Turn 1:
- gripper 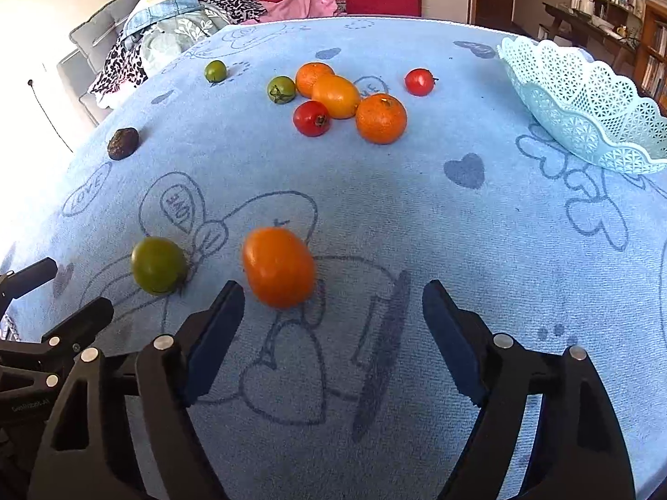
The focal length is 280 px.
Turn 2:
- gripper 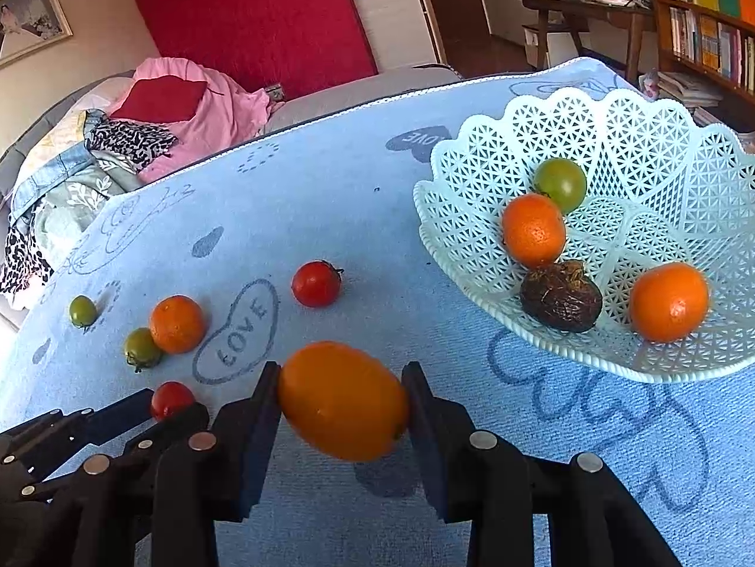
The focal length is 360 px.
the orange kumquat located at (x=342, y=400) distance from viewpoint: 10.0 centimetres
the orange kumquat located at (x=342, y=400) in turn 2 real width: 4.2 centimetres
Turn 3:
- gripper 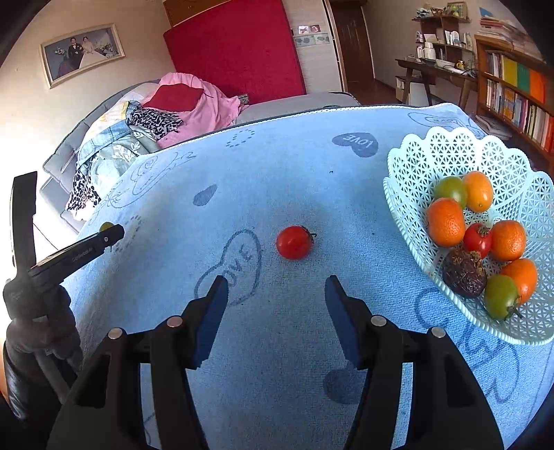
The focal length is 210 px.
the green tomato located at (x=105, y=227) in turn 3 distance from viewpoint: 20.2 centimetres
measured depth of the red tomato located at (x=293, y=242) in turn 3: 15.8 centimetres
